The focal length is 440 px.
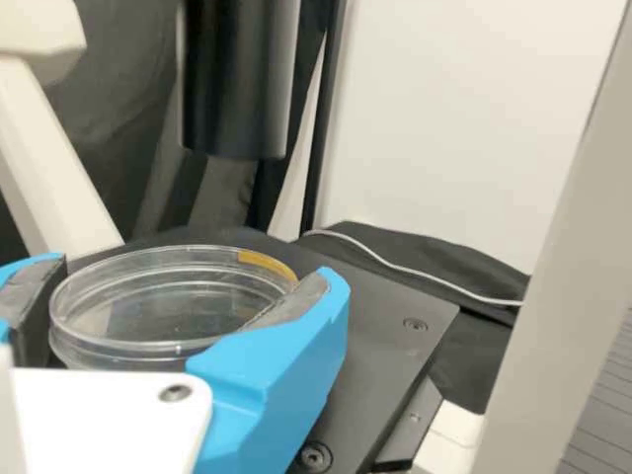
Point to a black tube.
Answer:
[237, 78]

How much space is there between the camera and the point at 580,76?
0.695m

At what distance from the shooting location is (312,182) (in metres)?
0.917

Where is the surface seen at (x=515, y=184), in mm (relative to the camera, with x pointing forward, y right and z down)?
(771, 345, -90)

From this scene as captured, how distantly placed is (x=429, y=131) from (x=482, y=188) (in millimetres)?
140

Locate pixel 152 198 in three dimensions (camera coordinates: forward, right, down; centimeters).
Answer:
(79.4, -29.0, -6.7)

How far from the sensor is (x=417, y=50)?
0.802 meters

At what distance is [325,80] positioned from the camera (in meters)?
0.859

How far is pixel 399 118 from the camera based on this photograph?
0.840 metres

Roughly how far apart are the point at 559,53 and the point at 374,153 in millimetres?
342

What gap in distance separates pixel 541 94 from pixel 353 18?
1.204ft

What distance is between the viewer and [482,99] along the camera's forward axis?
767 millimetres

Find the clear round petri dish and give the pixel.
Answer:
(149, 316)

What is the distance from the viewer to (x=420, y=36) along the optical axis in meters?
0.794

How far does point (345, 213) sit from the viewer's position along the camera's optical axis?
0.946 metres

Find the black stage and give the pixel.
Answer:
(379,320)

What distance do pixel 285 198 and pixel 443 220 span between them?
34.1cm
